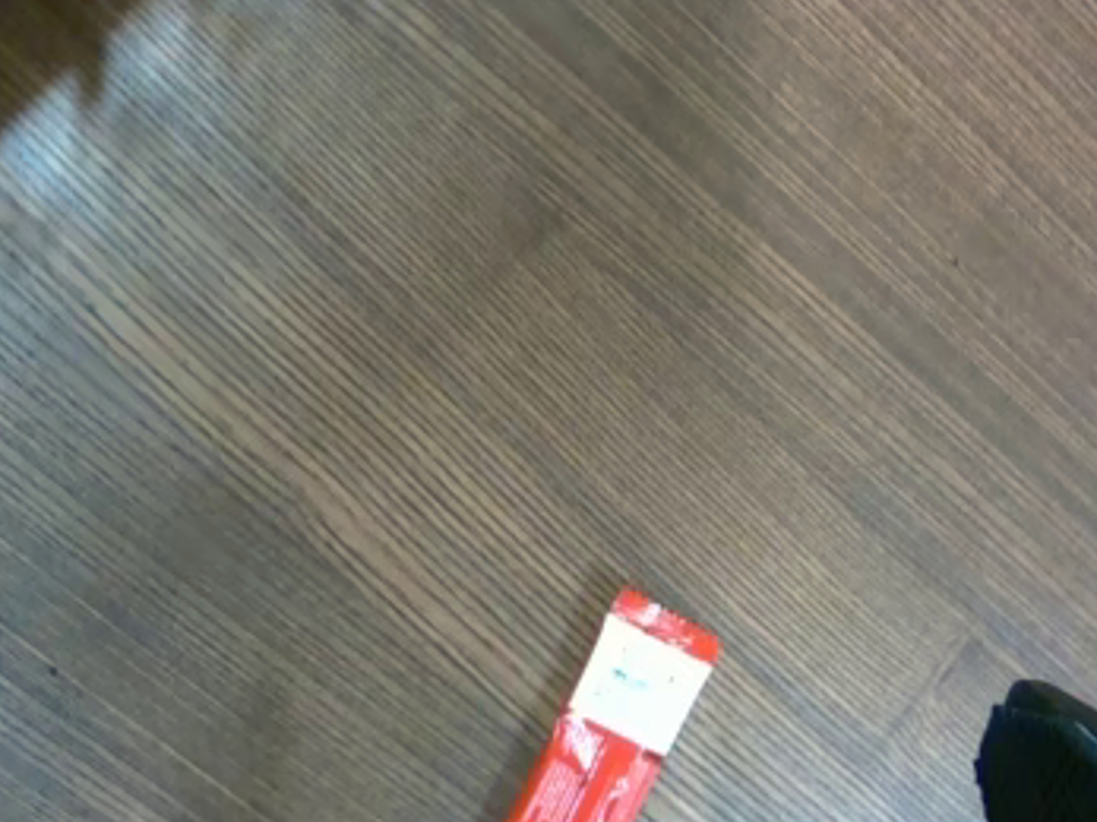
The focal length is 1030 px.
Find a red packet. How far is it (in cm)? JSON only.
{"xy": [649, 665], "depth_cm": 25.9}
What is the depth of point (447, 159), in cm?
25.9
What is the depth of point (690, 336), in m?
0.271
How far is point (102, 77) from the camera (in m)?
0.242
